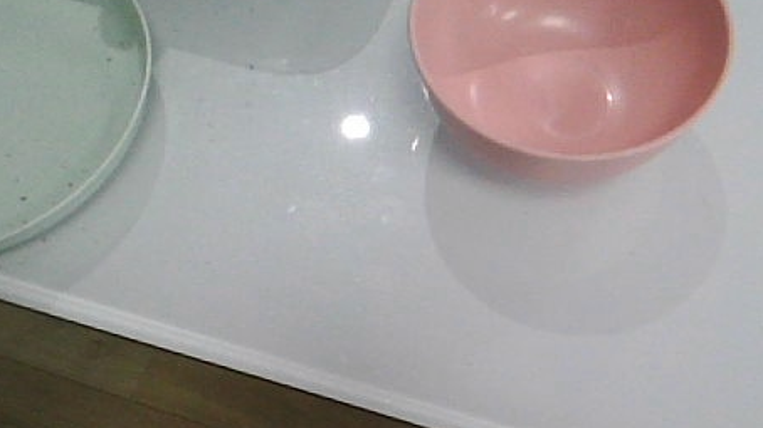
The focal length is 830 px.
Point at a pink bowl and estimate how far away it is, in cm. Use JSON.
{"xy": [572, 31], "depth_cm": 38.9}
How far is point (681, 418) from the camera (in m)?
0.338
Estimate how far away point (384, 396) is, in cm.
34.4
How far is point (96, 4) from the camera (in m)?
0.415
